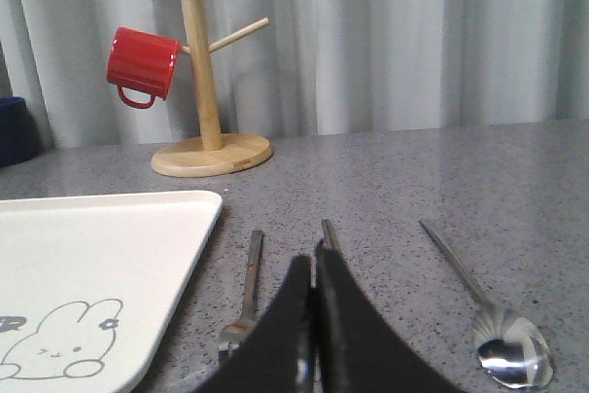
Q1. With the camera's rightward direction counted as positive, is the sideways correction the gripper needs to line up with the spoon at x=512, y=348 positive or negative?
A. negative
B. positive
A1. B. positive

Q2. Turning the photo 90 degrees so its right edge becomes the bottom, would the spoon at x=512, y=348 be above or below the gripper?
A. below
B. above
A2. A. below

